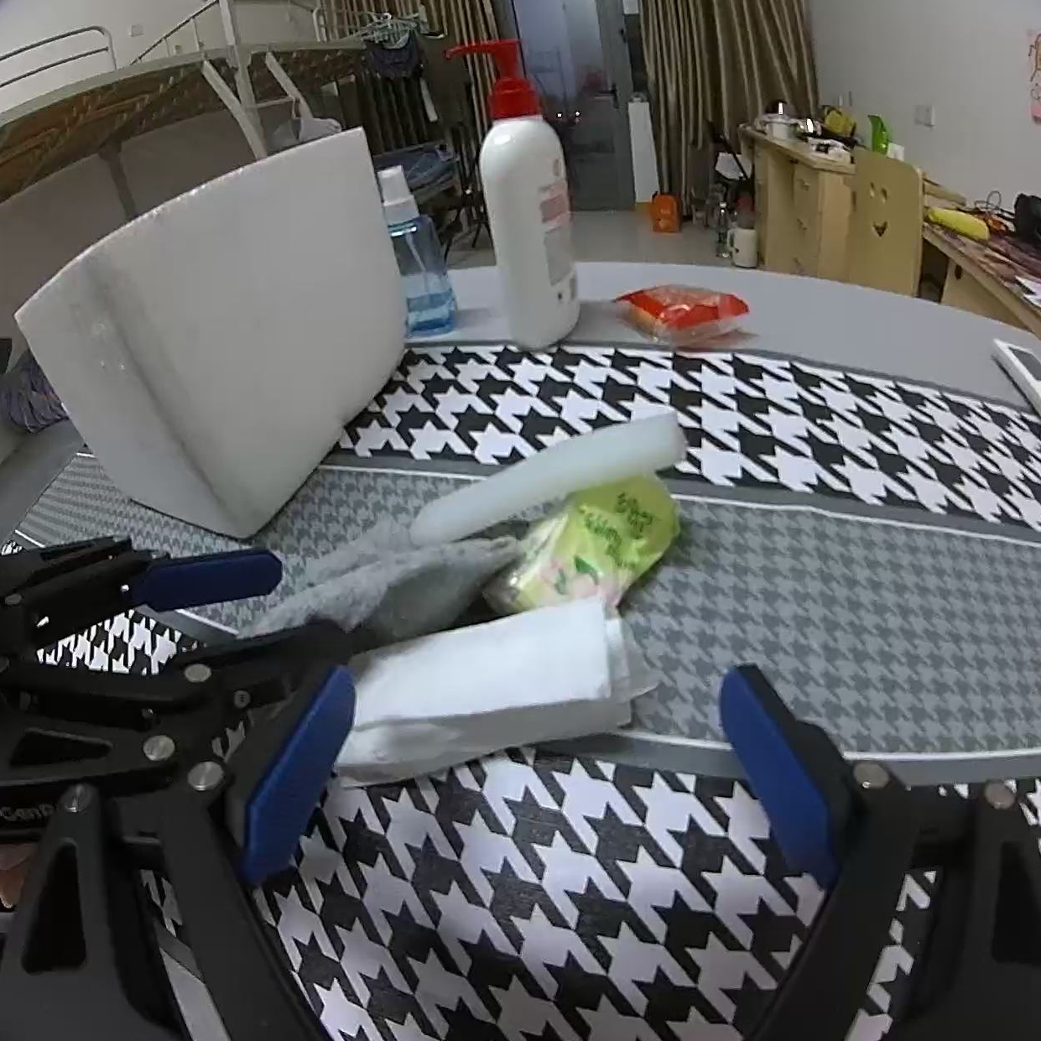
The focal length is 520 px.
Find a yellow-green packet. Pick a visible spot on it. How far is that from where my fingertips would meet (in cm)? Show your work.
Where the fingertips would meet: pixel (540, 670), depth ≈ 12.9 cm
Yellow-green packet: pixel (603, 545), depth ≈ 16.8 cm
Forward = object depth − fingertip depth = 16.8 − 12.9 = 3.9 cm
Right of the fingertips ≈ 2.1 cm
Down from the fingertips ≈ -3.1 cm
Distance = √(forward² + right² + down²) = √(3.9² + 2.1² + (-3.1)²) = 5.4 cm
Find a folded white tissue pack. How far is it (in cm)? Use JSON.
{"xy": [486, 696], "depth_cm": 12.3}
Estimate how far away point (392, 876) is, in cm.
12.1
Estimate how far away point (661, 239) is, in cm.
263.3
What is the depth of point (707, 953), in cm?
9.5
